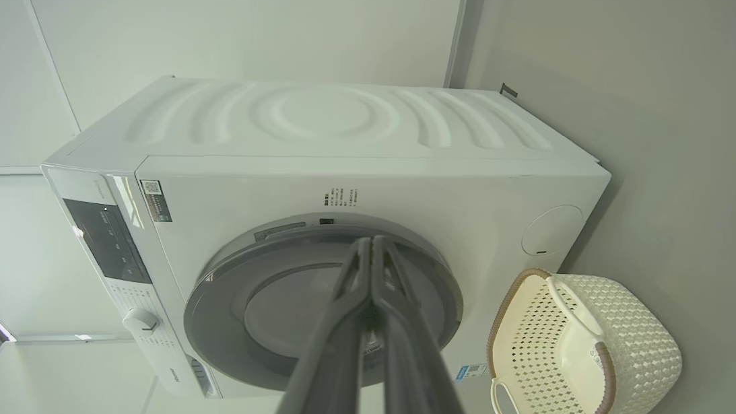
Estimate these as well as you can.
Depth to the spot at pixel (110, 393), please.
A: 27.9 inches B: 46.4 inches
B
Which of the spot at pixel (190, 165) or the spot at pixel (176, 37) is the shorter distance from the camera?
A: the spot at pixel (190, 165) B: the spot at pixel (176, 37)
A
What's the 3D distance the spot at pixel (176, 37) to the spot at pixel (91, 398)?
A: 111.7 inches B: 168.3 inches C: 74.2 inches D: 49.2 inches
D
